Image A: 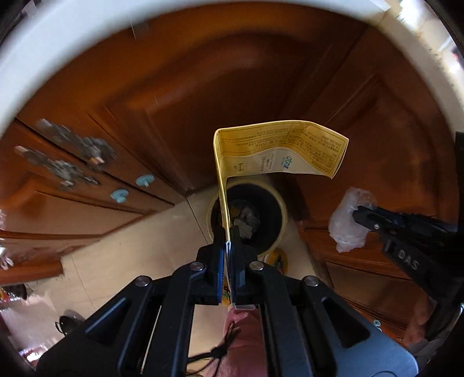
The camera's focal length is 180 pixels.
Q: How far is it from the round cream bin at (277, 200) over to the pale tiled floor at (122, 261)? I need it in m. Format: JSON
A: {"answer_m": 0.748}
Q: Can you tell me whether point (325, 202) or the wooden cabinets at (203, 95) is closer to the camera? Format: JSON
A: {"answer": "wooden cabinets at (203, 95)"}
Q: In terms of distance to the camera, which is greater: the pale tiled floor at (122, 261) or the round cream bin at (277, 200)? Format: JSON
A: {"answer": "pale tiled floor"}
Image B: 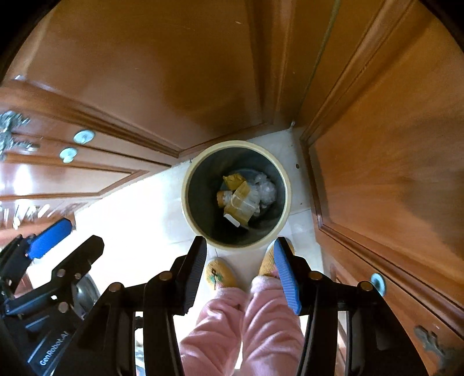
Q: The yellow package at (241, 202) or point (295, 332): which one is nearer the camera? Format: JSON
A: {"answer": "point (295, 332)"}
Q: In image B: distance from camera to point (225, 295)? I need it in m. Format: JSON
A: {"answer_m": 0.499}
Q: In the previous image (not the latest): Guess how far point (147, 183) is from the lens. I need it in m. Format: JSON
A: {"answer_m": 0.309}
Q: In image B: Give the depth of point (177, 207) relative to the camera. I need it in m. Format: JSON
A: {"answer_m": 0.644}
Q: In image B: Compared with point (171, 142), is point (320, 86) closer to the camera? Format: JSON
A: {"answer": true}
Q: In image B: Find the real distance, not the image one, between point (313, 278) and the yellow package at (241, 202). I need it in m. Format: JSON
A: {"answer_m": 0.480}
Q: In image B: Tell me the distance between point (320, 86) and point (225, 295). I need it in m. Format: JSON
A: {"answer_m": 0.585}
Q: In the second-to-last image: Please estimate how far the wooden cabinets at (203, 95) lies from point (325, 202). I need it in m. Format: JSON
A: {"answer_m": 0.418}
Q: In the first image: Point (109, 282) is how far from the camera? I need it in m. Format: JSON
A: {"answer_m": 0.659}
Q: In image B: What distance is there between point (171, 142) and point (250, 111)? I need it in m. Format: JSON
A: {"answer_m": 0.200}
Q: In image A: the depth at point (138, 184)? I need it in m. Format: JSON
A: {"answer_m": 0.293}
